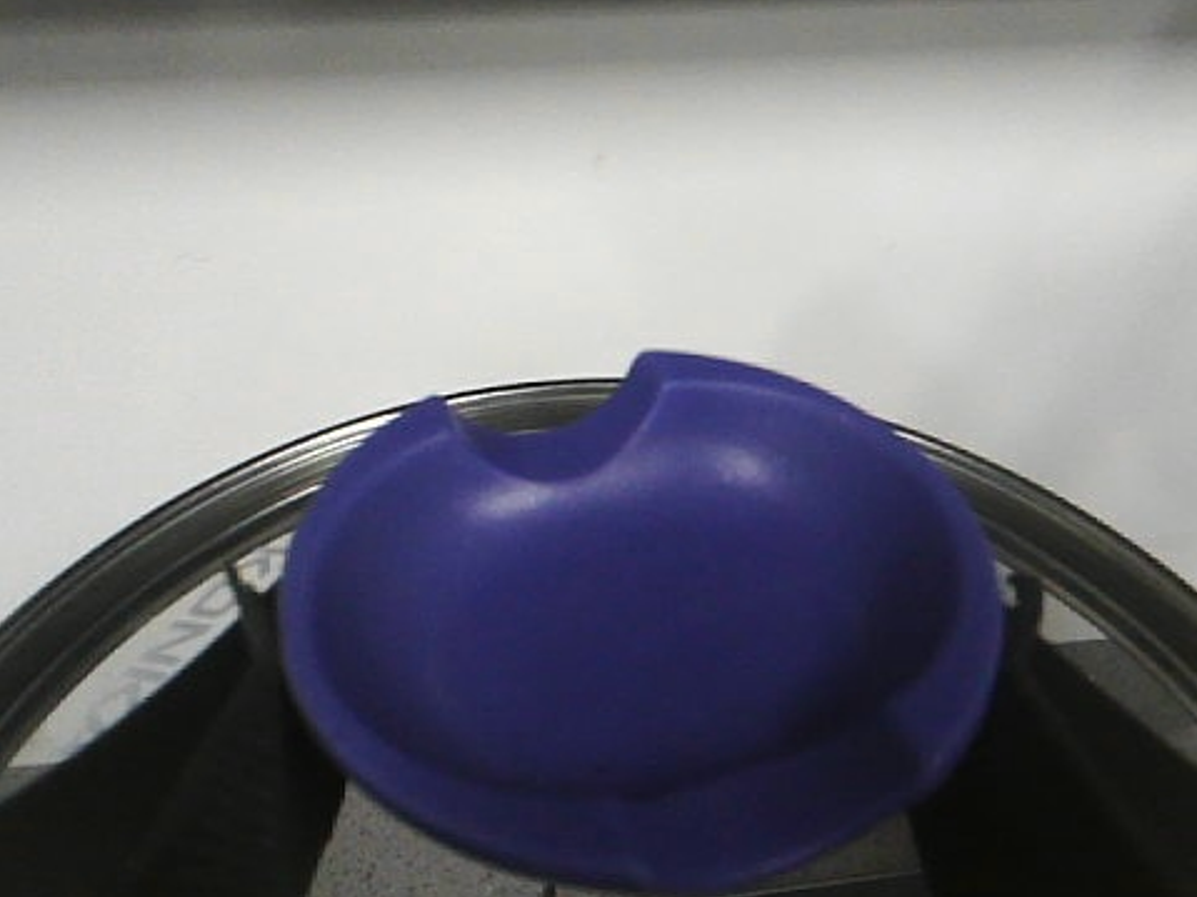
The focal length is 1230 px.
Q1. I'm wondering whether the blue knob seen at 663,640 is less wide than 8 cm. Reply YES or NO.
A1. YES

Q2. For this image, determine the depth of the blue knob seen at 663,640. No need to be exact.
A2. approx. 0.11 m

